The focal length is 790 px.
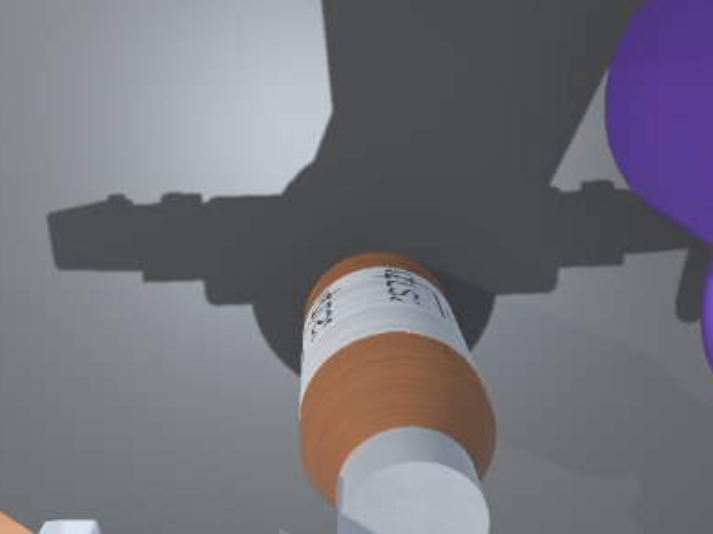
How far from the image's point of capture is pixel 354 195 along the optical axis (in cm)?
24.3

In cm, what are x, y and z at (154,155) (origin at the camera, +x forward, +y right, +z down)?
(23.6, -6.0, -3.3)

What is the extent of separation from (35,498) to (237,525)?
6.8cm

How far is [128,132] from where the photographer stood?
0.767 feet

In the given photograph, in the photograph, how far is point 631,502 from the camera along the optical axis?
0.284m

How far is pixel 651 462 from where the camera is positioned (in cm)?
27.9

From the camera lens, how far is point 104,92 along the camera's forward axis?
0.230 meters

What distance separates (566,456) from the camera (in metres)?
0.276

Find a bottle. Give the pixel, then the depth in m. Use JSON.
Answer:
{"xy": [394, 421], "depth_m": 0.167}

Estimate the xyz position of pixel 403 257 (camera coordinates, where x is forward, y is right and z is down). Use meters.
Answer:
(0.249, 0.015, -0.003)

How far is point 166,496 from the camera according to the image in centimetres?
27.4

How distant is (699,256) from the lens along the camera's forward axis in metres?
0.255
